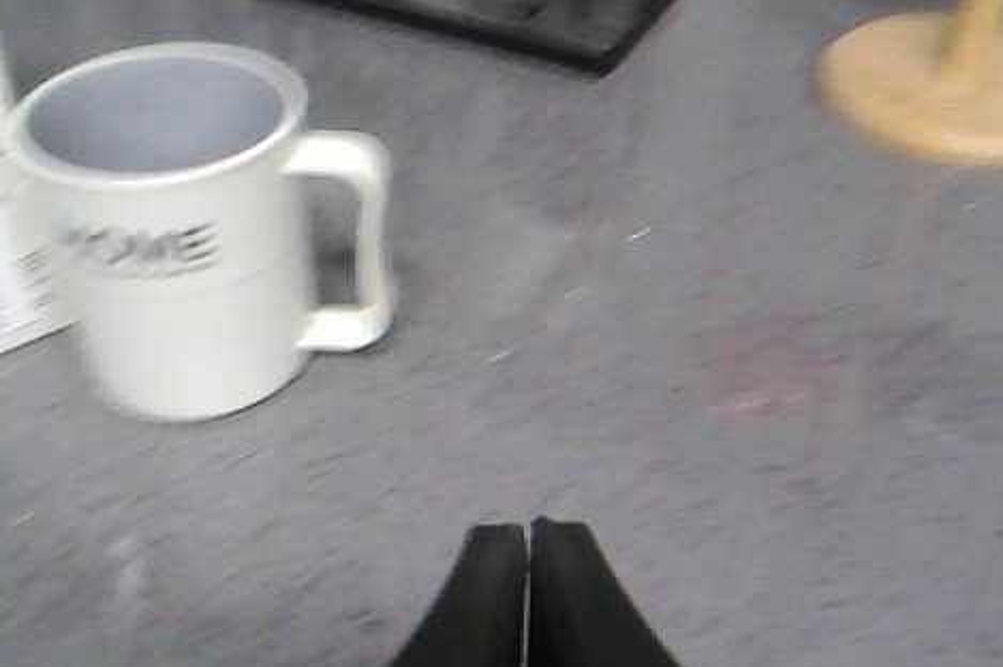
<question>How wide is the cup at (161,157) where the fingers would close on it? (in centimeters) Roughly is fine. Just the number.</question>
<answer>10</answer>
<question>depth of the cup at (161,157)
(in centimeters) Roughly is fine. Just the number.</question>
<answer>37</answer>
